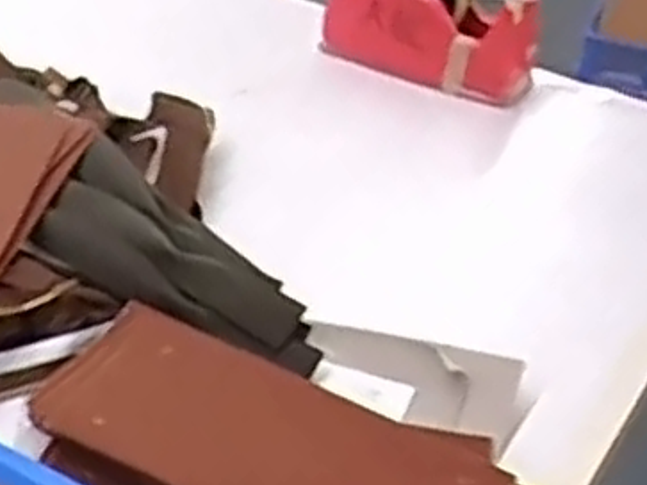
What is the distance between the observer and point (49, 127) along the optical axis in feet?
2.625

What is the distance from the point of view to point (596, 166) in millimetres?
1108

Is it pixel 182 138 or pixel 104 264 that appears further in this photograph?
pixel 182 138

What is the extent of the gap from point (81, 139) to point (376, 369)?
274mm

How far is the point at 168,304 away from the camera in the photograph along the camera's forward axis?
736 mm

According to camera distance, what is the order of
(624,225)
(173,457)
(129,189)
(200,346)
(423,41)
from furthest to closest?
(624,225), (423,41), (129,189), (200,346), (173,457)

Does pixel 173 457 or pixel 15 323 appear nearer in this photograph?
pixel 173 457

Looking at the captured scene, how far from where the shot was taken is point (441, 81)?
1.043 m

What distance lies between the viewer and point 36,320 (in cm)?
72.1

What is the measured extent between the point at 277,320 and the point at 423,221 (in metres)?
0.516

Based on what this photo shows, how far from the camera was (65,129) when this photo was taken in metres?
0.807

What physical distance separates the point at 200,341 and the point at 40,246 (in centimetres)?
13.5

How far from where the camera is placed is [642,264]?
1171mm

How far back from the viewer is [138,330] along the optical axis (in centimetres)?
72.1

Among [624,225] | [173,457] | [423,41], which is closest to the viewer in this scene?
[173,457]

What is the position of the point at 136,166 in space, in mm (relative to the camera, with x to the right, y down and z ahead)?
(-140, -56, 839)

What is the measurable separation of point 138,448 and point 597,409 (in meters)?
0.789

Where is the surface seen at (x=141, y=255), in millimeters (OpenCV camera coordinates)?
(-120, 9, 740)

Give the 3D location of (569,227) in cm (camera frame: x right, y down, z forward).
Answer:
(24.6, -1.4, 116.2)

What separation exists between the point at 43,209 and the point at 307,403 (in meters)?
0.229

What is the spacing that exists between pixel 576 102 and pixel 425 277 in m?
0.266

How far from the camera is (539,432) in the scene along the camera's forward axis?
1340mm

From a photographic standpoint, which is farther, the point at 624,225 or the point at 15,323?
the point at 624,225
